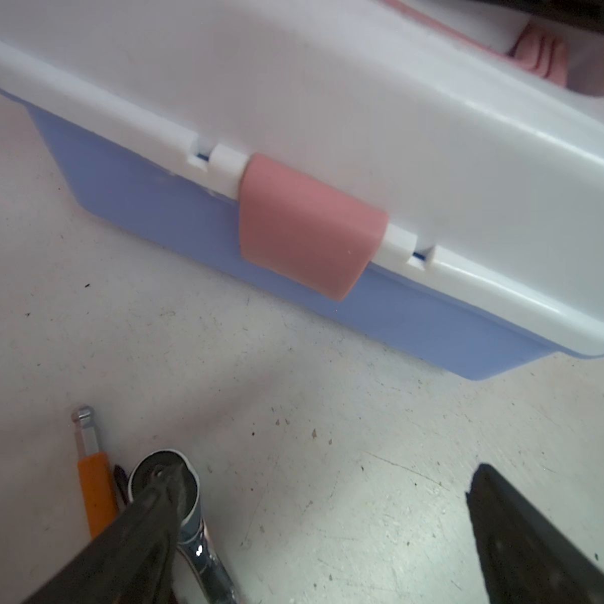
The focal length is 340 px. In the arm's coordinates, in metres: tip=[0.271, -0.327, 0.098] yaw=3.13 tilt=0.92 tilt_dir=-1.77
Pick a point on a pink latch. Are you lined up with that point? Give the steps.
Pink latch: at (312, 233)
Going straight down, the gripper lands at: (281, 480)
Gap right in the picture ~ -0.006 m (measured in the arm's xy plane; from this camera angle, the point appears right of the landing spot)
Gap up in the picture ~ 0.068 m
Picture right, in the arm's axes = (cos(yaw), sin(yaw)) = (cos(3.13), sin(3.13)) = (-1.000, 0.012)
Picture up, in the arm's axes = (-sin(yaw), cos(yaw)) = (-0.012, -1.000)
Move = gap right * picture right + gap up * picture up = -0.006 * (-1.000, 0.012) + 0.068 * (-0.012, -1.000) = (0.005, -0.068) m
New position = tip + move = (0.271, -0.327) + (0.005, -0.068) = (0.276, -0.395) m
Length of the move = sqrt(0.005**2 + (-0.068)**2) = 0.068 m
Lined up (within 0.02 m)? 0.068 >= 0.02, so no
